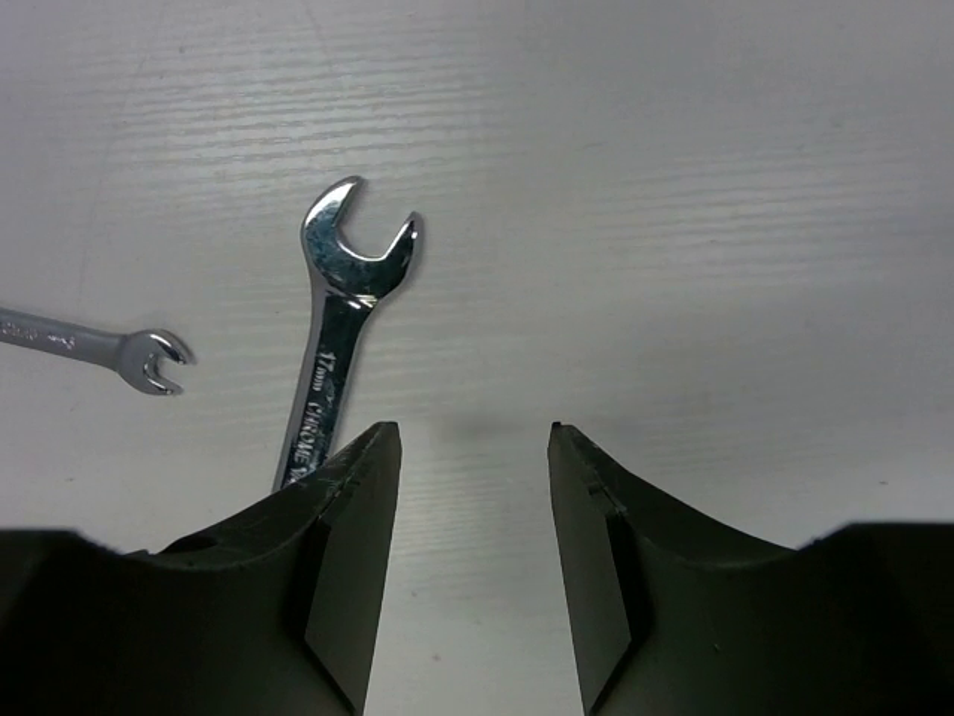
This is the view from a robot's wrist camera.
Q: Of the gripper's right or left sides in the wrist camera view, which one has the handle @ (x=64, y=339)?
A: left
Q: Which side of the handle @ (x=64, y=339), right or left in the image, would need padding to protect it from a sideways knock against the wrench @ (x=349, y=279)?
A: right
